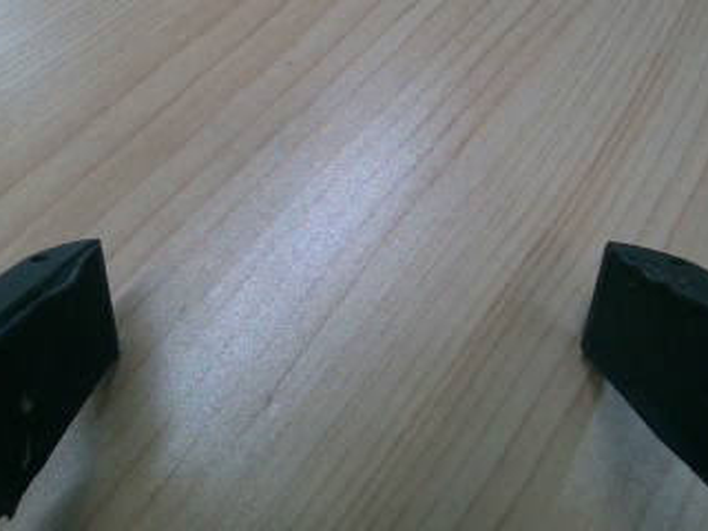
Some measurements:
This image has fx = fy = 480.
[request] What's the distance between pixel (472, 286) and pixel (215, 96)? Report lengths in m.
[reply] 0.078
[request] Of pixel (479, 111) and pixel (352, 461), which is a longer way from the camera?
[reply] pixel (479, 111)
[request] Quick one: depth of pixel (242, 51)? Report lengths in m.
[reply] 0.125
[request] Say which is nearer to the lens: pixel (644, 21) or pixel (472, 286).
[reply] pixel (472, 286)
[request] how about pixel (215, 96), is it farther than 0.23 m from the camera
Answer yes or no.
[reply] No
